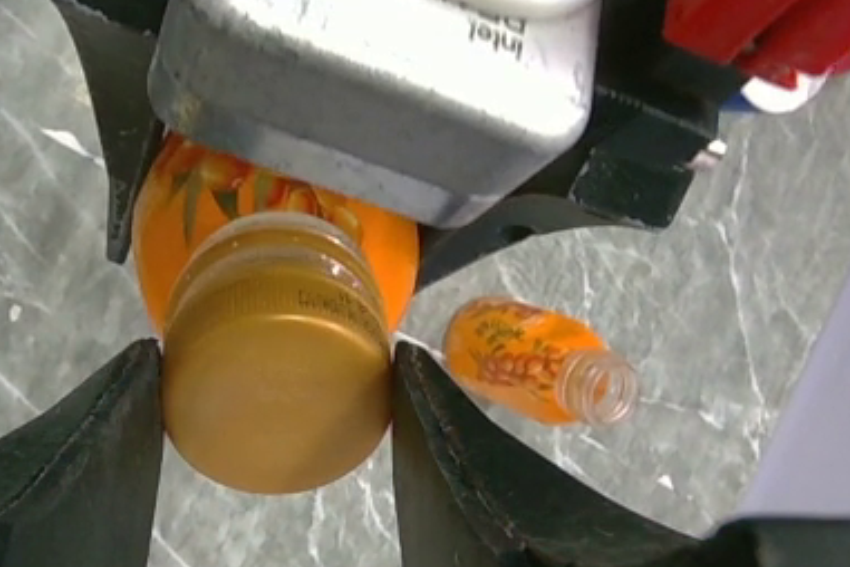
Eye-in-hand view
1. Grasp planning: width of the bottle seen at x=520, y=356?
6.1 cm
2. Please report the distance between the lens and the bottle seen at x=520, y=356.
48.0 cm
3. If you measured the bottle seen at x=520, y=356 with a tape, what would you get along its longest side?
11.6 cm
